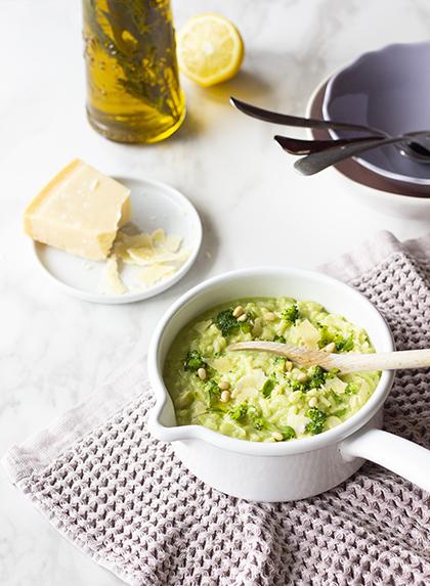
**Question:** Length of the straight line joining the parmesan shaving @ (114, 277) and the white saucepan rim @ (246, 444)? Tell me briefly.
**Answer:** That's roughly 25.1cm.

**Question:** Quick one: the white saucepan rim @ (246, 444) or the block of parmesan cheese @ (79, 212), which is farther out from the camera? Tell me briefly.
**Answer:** The block of parmesan cheese lies farther out.

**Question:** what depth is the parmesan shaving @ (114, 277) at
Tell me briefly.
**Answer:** About 115.6cm from the camera.

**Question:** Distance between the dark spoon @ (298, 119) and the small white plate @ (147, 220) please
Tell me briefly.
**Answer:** About 14.8cm, straight-line.

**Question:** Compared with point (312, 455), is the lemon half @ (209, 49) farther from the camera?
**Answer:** Yes.

